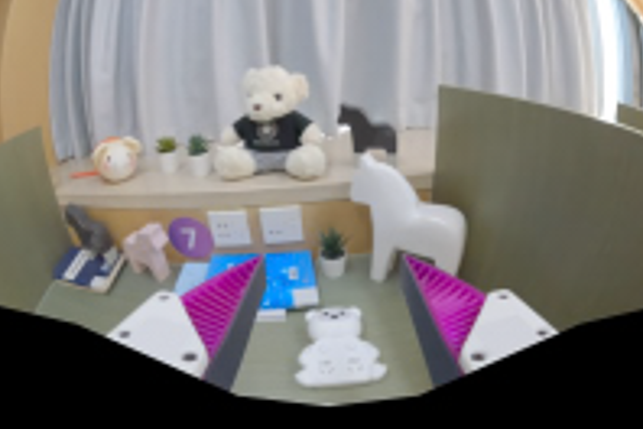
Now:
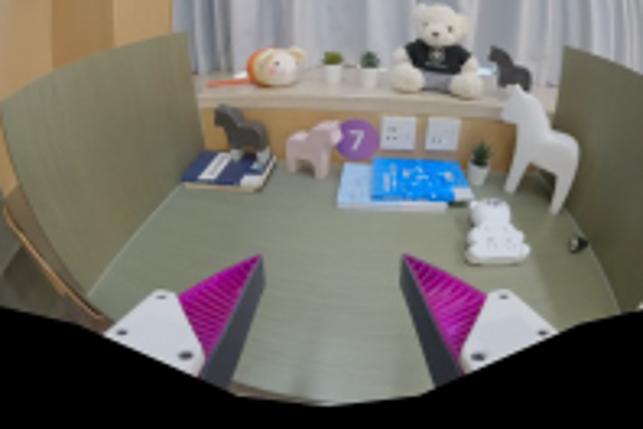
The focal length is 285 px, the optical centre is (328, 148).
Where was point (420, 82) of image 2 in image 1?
[251, 166]
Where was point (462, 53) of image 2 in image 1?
[301, 122]
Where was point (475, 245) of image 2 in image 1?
[304, 370]
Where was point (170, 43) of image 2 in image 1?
[25, 143]
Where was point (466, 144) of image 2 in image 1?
[314, 231]
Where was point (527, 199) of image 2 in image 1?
[402, 286]
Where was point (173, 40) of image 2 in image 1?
[27, 139]
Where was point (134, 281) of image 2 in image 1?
out of view
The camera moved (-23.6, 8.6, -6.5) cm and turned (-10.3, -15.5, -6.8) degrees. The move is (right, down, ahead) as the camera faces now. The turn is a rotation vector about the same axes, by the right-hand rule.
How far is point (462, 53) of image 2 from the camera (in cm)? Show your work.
Match in image 1: (301, 122)
Lens distortion: too large to triangulate
Depth ~ 66.1 cm
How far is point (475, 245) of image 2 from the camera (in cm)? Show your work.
Match in image 1: (304, 370)
Lens distortion: too large to triangulate
Depth ~ 42.9 cm
